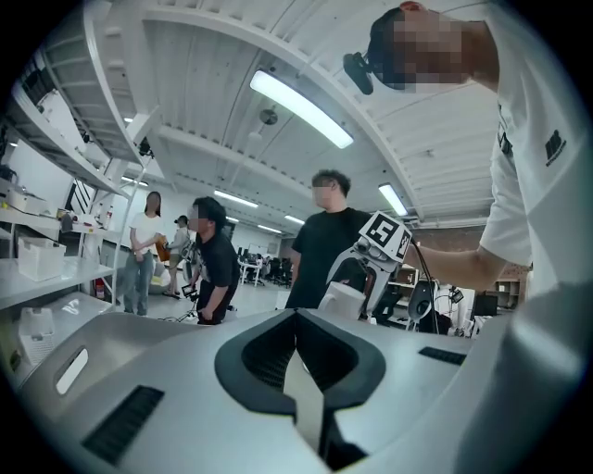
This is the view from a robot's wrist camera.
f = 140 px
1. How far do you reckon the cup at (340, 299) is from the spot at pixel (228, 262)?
975 millimeters
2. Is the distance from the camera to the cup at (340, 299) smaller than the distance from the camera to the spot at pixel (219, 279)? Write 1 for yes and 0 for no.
1
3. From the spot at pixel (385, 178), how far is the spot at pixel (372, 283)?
2972 millimeters
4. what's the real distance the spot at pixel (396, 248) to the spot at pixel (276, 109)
2193 millimeters
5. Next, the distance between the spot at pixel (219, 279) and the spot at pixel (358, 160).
2640 millimeters
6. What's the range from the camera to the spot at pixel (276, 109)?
1479 millimeters
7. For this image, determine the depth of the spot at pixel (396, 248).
216 millimeters
